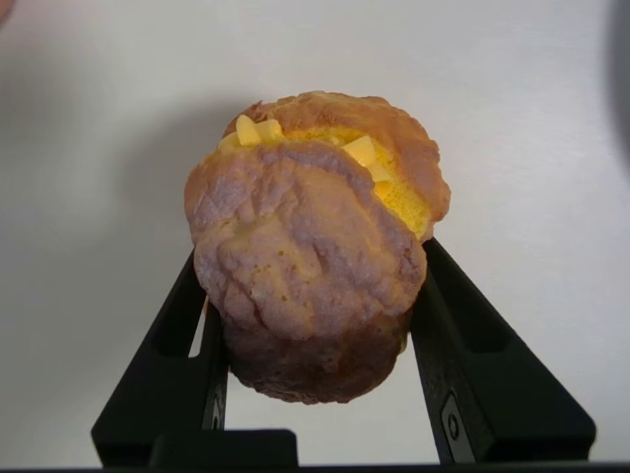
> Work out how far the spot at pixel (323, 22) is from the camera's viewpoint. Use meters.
Roughly 0.157 meters from the viewpoint.
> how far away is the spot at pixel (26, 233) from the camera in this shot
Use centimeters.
The depth is 16.9 centimeters.
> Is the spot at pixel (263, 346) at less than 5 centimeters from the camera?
no
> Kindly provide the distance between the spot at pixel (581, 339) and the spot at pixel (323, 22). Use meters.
Straight line: 0.170 meters.
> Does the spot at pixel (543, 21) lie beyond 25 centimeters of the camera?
no
